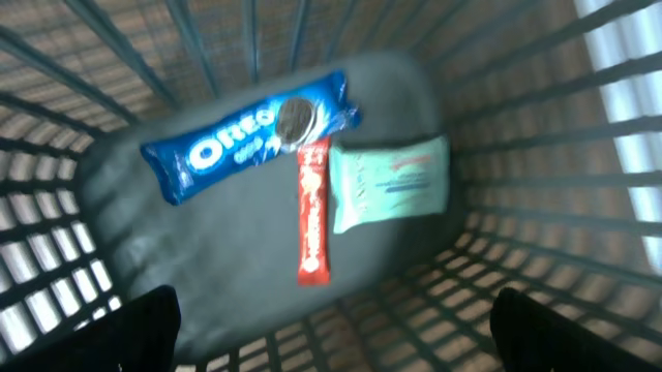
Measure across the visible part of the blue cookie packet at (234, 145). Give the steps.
Actual span ≈ 19.2 cm
Edge pixels: (156, 176), (349, 101)
Apparent span = √((349 − 156)² + (176 − 101)²) = 207 px
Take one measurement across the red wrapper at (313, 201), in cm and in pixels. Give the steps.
Actual span ≈ 14.3 cm
Edge pixels: (313, 143), (313, 284)
Apparent span = 284 − 143 = 141 px
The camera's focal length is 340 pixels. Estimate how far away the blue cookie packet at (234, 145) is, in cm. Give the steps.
Depth = focal length × actual span ÷ apparent span = 340 × 19.2 ÷ 207 = 31.5 cm
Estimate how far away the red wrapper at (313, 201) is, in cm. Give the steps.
Depth = focal length × actual span ÷ apparent span = 340 × 14.3 ÷ 141 = 34.5 cm
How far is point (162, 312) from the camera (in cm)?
9.1
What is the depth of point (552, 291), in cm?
25.0
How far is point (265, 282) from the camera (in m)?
0.34
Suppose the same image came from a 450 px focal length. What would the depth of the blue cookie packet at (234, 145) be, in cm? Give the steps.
Depth = focal length × actual span ÷ apparent span = 450 × 19.2 ÷ 207 = 41.7 cm
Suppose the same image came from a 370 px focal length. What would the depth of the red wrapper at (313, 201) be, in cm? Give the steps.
Depth = focal length × actual span ÷ apparent span = 370 × 14.3 ÷ 141 = 37.5 cm
